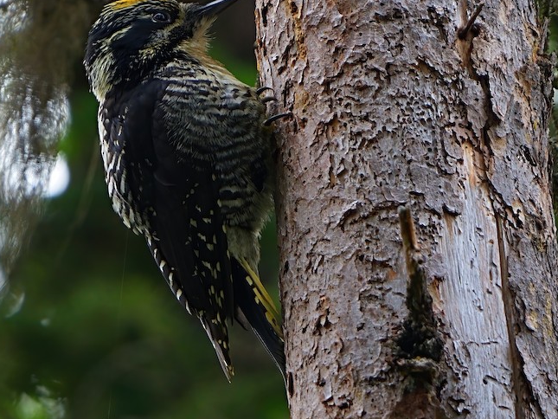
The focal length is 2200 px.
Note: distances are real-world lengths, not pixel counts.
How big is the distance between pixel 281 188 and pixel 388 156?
2.03 ft

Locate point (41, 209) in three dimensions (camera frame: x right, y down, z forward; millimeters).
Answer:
(-717, -1, 6635)

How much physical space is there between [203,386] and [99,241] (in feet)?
4.97

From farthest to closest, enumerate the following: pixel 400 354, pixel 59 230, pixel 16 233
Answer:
pixel 59 230 → pixel 16 233 → pixel 400 354

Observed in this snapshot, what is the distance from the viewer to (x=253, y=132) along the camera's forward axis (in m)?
5.93

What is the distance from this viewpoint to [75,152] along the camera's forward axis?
12.1m

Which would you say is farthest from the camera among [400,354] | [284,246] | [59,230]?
[59,230]

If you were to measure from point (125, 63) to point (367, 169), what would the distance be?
3.08m

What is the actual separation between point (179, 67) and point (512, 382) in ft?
11.3

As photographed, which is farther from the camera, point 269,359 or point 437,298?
point 269,359

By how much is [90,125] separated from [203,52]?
4.44 m

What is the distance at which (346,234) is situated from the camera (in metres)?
4.18

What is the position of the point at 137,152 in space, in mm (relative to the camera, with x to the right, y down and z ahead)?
(-433, -174, 6767)

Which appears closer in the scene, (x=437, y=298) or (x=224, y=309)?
(x=437, y=298)

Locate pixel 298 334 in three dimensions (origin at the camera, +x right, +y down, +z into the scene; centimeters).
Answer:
(4, 24, 424)

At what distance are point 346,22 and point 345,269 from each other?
24.3 inches

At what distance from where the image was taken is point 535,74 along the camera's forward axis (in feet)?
14.6

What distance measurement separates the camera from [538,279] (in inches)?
158

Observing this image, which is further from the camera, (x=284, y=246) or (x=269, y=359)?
(x=269, y=359)

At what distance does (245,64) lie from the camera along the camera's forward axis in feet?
38.4

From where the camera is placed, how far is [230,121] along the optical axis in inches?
245

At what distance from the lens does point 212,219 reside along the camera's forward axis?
662 cm

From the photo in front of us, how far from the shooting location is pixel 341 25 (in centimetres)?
449
